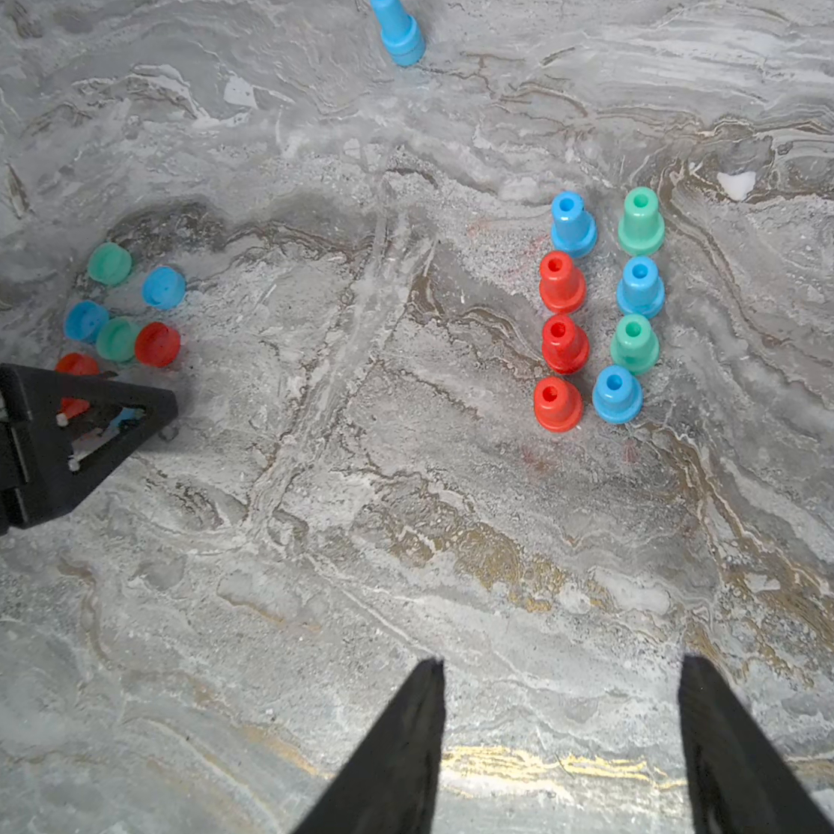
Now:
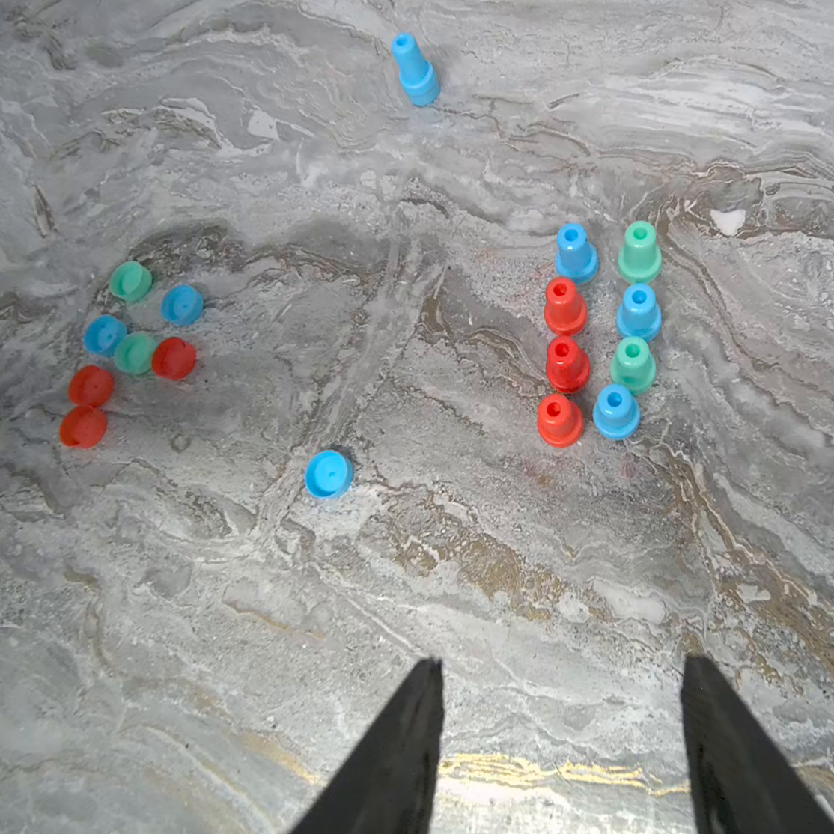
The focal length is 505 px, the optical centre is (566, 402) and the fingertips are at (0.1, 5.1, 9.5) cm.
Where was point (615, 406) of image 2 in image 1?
[615, 389]
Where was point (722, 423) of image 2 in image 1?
[730, 404]
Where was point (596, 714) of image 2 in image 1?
[598, 707]
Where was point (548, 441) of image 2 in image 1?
[545, 426]
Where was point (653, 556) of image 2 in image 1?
[656, 545]
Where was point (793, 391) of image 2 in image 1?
[805, 369]
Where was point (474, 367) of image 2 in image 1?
[467, 349]
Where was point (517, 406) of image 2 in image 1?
[513, 389]
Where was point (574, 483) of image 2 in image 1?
[574, 469]
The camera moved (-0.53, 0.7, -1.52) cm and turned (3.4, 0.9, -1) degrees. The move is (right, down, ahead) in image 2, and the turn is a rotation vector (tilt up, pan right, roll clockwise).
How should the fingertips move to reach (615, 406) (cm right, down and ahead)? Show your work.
Match in image 1: (615, 389)
Lens distortion: small
Corrected for the turn = (615, 389) rotated by (-3.4, -0.9, 1) degrees = (607, 420)
Parallax in y = 420 - 406 = 14 px
Pixels from centre = 420 - 402 = 18 px
Depth = (focal length × move down - pixels from centre × move ahead) / parallax = (505 × 0.7 - 18 × (-1.52)) / 14 = (353.5 - (-27.36)) / 14 = 380.86 / 14 = 27.2 cm
Right of the camera = (x - centre x) × depth / focal length = (615 - 566) × 27.2 / 505 = 2.6 cm
Down from the camera = (y - centre y) × depth / focal length = (406 - 402) × 27.2 / 505 = 0.2 cm
From the fingertips = (right, down, depth) - fingertips = (2.6, 0.2, 27.2) - (0.1, 5.1, 9.5) = (2.5, -4.9, 17.7) cm
Would the fingertips close on that exact spot? no
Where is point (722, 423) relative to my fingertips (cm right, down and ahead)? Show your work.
Match in image 1: (730, 404)
Lens distortion: small
Corrected for the turn = (730, 404) rotated by (-3.4, -0.9, 1) degrees = (721, 437)
Parallax in y = 437 - 423 = 14 px
Pixels from centre = 437 - 402 = 35 px
Depth = (focal length × move down - pixels from centre × move ahead) / parallax = (505 × 0.7 - 35 × (-1.52)) / 14 = (353.5 - (-53.2)) / 14 = 406.7 / 14 = 29.1 cm
Right of the camera = (x - centre x) × depth / focal length = (722 - 566) × 29.1 / 505 = 9.0 cm
Down from the camera = (y - centre y) × depth / focal length = (423 - 402) × 29.1 / 505 = 1.2 cm
From the fingertips = (right, down, depth) - fingertips = (9.0, 1.2, 29.1) - (0.1, 5.1, 9.5) = (8.9, -3.9, 19.6) cm
Would the fingertips close on that exact spot? no
